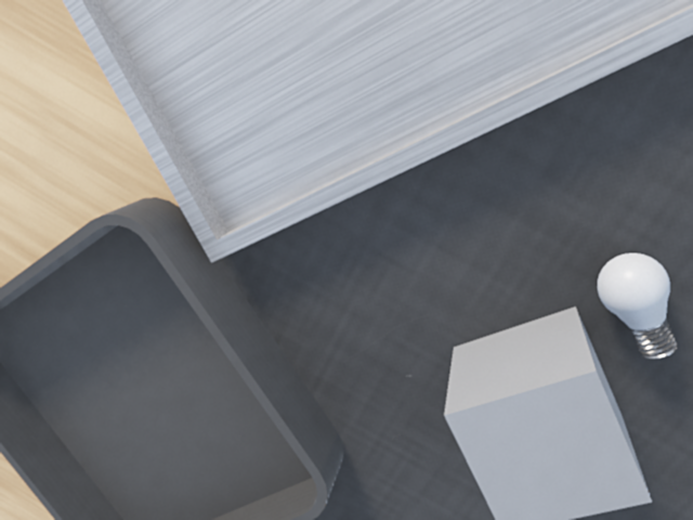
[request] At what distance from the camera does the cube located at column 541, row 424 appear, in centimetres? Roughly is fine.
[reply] Relative to the camera, the cube located at column 541, row 424 sits at a depth of 19 centimetres.
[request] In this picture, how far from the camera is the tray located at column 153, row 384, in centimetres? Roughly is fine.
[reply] Seen from the camera, the tray located at column 153, row 384 lies at a depth of 27 centimetres.
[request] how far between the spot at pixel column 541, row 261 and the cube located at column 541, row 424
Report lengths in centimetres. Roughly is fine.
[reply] The actual distance between the spot at pixel column 541, row 261 and the cube located at column 541, row 424 is close to 6 centimetres.
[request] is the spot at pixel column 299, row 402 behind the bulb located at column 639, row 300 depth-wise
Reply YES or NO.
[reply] YES.
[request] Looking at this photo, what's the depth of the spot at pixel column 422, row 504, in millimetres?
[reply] The spot at pixel column 422, row 504 is at a depth of 264 millimetres.
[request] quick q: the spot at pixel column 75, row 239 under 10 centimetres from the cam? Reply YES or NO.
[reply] NO.
